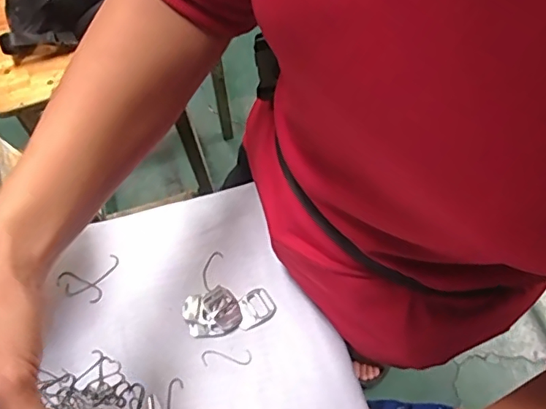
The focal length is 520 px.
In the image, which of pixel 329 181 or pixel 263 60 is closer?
pixel 329 181

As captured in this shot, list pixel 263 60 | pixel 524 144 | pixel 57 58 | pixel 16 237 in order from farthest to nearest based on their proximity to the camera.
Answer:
pixel 57 58 > pixel 263 60 > pixel 16 237 > pixel 524 144

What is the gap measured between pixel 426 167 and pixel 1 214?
0.212m

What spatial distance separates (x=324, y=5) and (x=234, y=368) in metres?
0.341

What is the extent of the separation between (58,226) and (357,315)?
22.4 centimetres

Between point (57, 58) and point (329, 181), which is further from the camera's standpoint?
point (57, 58)

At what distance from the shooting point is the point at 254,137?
452mm

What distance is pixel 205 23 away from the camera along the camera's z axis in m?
0.345

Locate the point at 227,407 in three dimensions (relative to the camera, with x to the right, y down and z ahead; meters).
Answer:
(-0.039, 0.174, 0.444)

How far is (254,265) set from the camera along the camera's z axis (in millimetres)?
491

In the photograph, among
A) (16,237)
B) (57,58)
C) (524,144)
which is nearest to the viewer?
(524,144)

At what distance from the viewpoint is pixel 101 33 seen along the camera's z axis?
0.312 m

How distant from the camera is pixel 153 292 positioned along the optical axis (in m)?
0.489

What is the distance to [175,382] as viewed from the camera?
0.452 meters

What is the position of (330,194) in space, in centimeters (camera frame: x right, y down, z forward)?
(3.5, -0.6, 31.8)

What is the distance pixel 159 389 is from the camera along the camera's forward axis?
0.449 m

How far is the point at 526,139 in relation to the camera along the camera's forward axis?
17.7 cm

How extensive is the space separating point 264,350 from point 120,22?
297 millimetres

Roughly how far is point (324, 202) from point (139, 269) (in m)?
0.241

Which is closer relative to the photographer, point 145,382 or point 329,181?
point 329,181

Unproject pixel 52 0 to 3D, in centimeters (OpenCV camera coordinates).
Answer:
(-34.3, -31.8, 80.1)

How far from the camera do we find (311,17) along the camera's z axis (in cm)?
21.1

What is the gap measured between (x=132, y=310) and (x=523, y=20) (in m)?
0.410
